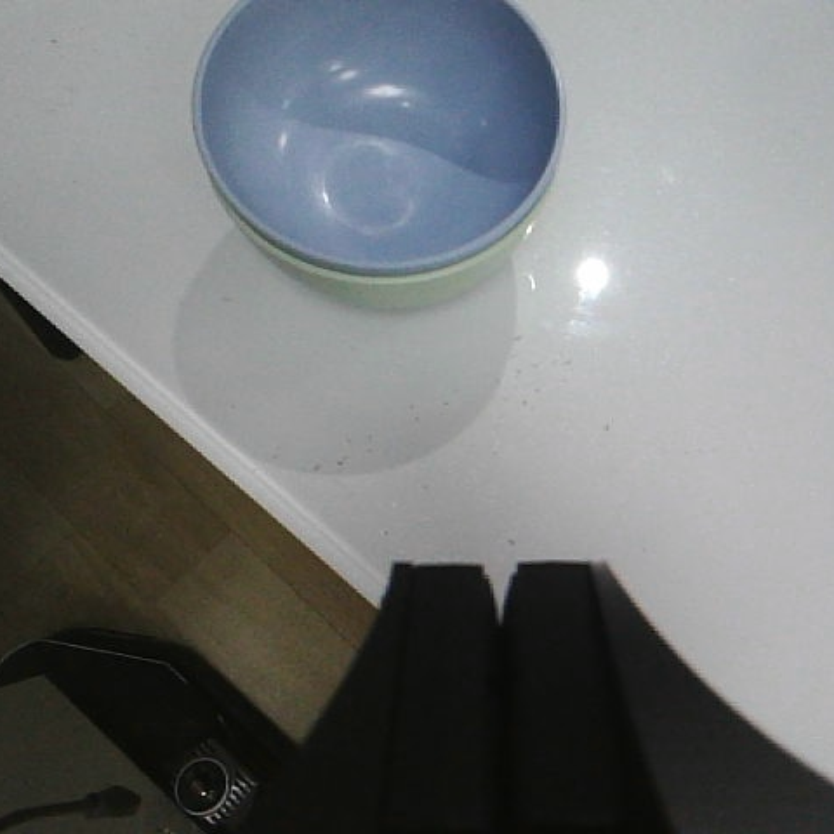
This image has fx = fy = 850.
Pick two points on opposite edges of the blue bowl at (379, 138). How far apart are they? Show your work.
True span ≈ 13.2 cm
Opposite edges: (197, 138), (562, 138)
Span in the image = 562 − 197 = 365 px
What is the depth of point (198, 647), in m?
1.03
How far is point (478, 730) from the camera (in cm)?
8.1
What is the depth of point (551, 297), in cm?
36.9
